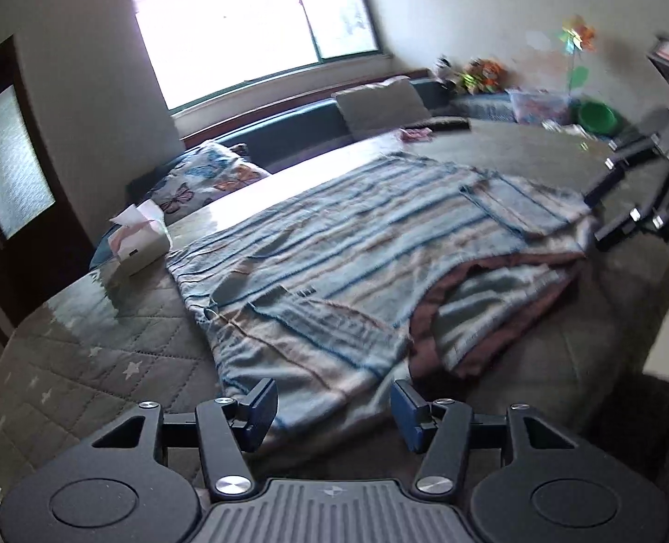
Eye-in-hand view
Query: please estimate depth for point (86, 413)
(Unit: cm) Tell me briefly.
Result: Approximately 23.1 cm.
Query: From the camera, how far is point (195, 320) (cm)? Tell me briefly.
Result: The camera is 28.8 cm from point (195, 320).
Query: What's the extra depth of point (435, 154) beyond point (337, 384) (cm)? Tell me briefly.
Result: Close to 38.2 cm.
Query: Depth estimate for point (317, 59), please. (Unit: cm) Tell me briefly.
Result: 266.3 cm, roughly.
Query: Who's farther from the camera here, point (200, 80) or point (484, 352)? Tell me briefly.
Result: Point (200, 80) is further.
